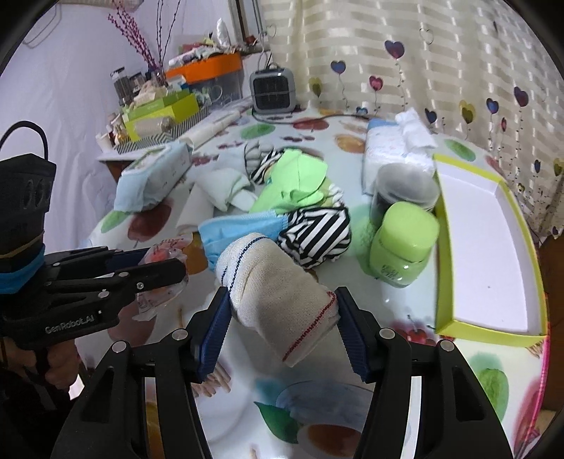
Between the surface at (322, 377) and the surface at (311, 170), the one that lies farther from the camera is the surface at (311, 170).
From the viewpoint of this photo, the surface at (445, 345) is 60 mm away.
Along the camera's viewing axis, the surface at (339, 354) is 148 mm out.
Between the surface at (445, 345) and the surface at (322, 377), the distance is 106 mm.
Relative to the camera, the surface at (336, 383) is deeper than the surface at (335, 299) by 29 mm.
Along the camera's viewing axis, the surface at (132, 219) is 304 mm out.
